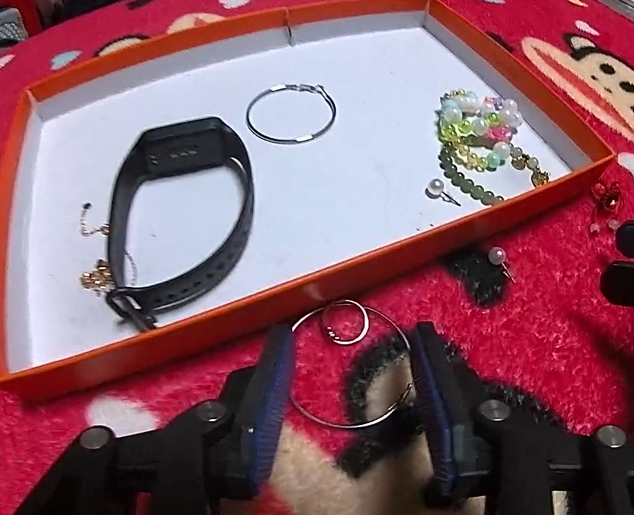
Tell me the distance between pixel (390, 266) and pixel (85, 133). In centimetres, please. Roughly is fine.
20 centimetres.
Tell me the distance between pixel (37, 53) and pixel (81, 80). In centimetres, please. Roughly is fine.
17 centimetres.
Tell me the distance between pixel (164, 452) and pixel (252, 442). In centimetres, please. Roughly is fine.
2 centimetres.
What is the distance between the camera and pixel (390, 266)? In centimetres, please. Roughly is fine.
15 centimetres.
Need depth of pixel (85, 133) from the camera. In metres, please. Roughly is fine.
0.21 metres.
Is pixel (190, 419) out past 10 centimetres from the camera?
Nope.
